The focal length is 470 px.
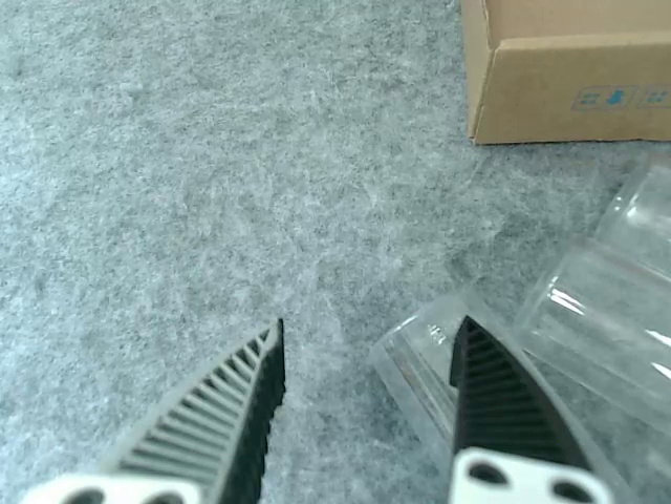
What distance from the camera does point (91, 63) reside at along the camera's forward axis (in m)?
0.245

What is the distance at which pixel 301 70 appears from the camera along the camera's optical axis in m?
0.224

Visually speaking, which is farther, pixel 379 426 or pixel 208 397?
pixel 379 426

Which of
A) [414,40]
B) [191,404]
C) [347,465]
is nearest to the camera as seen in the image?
[191,404]

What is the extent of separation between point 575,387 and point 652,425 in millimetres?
24

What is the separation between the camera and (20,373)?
195 mm

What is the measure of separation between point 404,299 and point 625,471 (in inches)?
3.43

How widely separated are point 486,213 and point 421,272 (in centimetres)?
3.5

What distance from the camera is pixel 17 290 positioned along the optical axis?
0.679 feet

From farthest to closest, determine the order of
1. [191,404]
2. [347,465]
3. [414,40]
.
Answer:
[414,40] → [347,465] → [191,404]

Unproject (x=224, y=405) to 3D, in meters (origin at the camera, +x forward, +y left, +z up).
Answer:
(0.093, 0.022, -0.030)

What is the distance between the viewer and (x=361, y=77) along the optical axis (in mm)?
218

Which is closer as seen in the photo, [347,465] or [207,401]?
[207,401]

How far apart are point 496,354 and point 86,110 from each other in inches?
8.97

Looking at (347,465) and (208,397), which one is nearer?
(208,397)

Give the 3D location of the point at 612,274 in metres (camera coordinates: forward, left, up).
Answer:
(0.160, -0.094, -0.006)

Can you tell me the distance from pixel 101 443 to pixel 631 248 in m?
0.206

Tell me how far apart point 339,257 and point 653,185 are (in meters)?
0.115

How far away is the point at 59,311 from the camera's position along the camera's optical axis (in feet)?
0.655

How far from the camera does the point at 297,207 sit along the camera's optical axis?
19.7cm

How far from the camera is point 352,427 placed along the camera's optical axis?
0.163m

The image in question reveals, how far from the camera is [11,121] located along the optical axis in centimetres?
23.8

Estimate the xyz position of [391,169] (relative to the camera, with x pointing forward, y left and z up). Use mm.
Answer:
(199, -24, 37)
